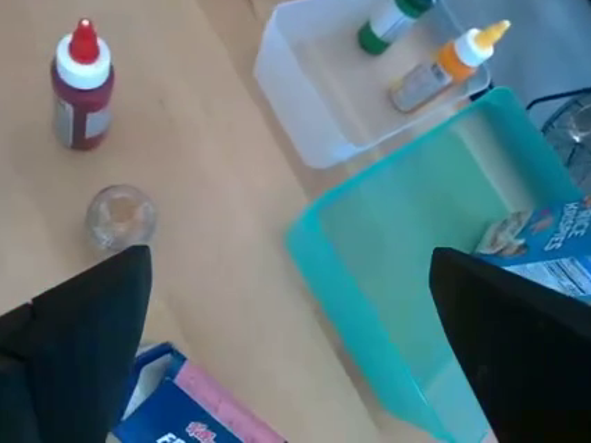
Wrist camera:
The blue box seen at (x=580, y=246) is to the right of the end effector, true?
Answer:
yes
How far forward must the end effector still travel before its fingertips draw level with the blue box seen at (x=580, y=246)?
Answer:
18.9 cm
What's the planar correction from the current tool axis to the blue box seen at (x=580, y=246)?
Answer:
right: 22.2 cm; down: 9.4 cm
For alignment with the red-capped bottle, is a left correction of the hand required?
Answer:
yes
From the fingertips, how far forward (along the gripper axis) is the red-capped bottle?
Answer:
14.8 cm
